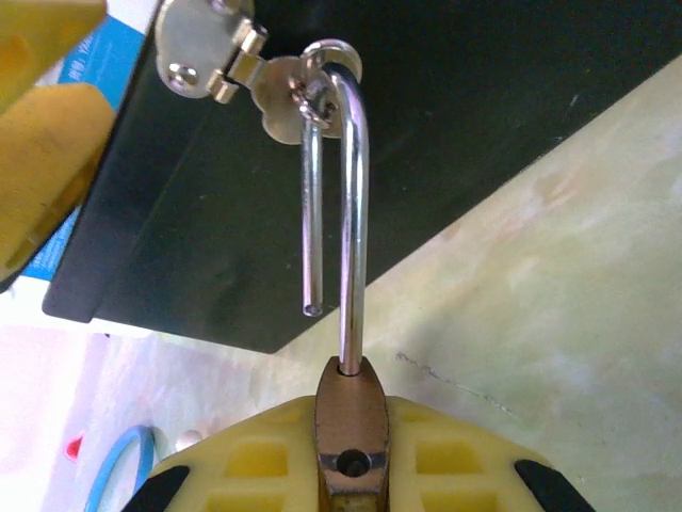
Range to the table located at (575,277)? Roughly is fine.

Roughly 9cm.

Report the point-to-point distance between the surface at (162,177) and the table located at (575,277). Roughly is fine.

Roughly 9cm.

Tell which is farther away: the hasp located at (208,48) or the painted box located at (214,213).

The painted box.

